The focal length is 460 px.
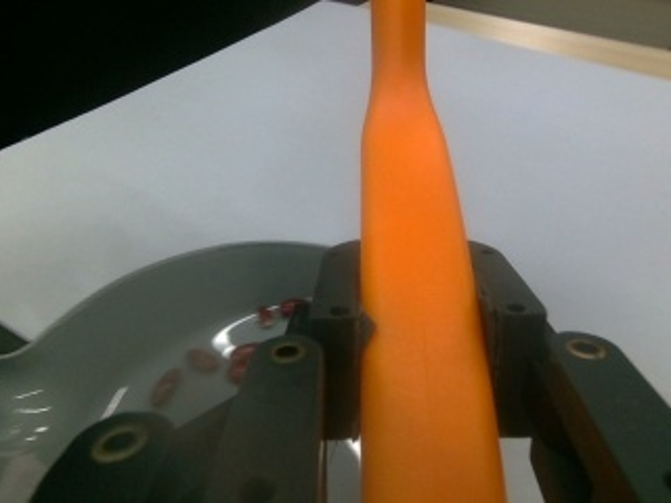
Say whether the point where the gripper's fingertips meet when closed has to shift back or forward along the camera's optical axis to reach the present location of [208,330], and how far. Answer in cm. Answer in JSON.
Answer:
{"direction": "forward", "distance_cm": 10.2}

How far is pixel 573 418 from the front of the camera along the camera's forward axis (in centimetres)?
5.8

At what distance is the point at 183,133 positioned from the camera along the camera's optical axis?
13.50 inches

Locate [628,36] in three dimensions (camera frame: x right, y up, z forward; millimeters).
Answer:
(785, 577, 1161)

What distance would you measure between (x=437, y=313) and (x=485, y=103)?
284 mm

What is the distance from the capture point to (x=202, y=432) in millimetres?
66

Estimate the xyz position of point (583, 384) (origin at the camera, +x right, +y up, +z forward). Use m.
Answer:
(0.034, -0.018, 0.060)

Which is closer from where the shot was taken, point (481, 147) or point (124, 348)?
point (124, 348)

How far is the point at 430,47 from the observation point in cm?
39.7

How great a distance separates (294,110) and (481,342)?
302 millimetres

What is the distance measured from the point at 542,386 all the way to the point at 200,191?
10.10 inches

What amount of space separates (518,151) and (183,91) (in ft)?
0.909

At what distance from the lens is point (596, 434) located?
2.03 inches

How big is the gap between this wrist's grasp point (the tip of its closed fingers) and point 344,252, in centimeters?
1.5

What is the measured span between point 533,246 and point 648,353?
7.1cm

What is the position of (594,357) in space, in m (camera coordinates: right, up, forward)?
(0.039, -0.016, 0.065)

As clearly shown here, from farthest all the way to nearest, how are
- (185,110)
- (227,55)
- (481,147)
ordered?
(227,55) → (185,110) → (481,147)

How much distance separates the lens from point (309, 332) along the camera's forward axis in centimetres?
8.1

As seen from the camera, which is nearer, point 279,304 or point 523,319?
point 523,319

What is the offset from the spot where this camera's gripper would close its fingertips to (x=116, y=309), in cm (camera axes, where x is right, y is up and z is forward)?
(-10.8, -1.8, 8.5)

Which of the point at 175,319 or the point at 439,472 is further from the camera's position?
the point at 175,319

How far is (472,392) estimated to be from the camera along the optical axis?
0.242 ft

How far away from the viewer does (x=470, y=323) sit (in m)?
0.081

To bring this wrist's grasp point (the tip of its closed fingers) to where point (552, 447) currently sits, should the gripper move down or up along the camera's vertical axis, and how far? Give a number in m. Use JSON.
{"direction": "down", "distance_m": 0.023}

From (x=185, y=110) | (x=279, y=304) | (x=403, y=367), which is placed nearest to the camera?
(x=403, y=367)

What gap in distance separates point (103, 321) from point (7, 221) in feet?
0.509

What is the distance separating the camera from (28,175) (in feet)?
1.074
